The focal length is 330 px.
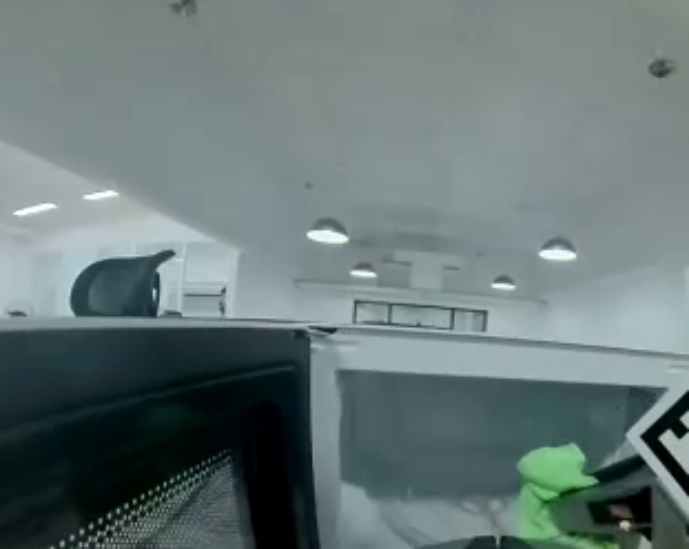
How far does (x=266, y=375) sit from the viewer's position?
0.673 feet

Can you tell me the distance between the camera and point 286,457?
21.8 cm

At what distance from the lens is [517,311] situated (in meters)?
7.933

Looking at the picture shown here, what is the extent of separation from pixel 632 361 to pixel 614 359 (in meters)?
0.020

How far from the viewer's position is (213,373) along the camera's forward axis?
0.529 ft

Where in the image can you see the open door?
(25,512)

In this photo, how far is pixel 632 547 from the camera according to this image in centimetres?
13.3

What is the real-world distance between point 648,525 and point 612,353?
0.154 metres

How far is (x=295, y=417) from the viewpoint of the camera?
0.747 ft

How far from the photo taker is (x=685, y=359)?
0.195m

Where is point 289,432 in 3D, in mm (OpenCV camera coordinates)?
(-43, 103, 222)

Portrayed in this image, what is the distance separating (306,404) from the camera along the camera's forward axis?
240 millimetres

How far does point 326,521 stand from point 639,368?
0.312m

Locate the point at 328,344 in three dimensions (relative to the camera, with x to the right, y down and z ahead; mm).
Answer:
(-14, 54, 274)

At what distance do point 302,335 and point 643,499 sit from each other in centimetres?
25.2
